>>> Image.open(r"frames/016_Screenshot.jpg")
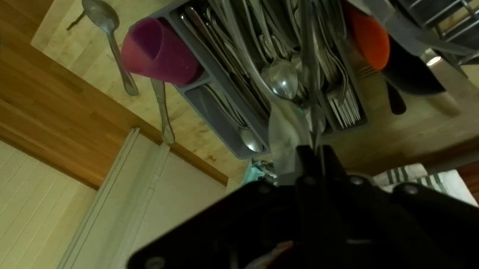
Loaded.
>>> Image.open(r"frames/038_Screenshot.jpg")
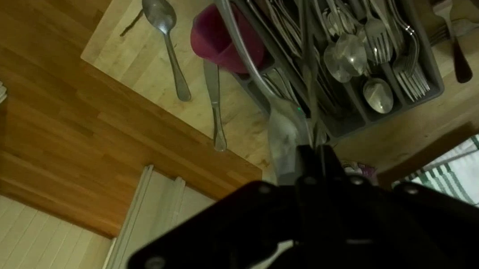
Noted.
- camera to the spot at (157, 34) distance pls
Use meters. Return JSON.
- {"answer_m": 0.50}
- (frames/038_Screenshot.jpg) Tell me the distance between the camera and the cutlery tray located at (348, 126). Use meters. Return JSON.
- {"answer_m": 0.56}
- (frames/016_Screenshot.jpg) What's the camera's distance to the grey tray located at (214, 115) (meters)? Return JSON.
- {"answer_m": 0.58}
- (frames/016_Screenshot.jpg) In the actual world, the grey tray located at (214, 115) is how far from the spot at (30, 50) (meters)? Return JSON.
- {"answer_m": 1.66}
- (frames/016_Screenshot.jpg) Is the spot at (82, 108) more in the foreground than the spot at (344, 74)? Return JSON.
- {"answer": false}
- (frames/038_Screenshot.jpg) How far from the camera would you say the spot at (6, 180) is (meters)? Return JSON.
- {"answer_m": 2.25}
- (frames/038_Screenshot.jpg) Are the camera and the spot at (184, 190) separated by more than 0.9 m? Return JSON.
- {"answer": true}
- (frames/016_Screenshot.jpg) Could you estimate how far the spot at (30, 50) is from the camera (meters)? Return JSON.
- {"answer_m": 1.79}
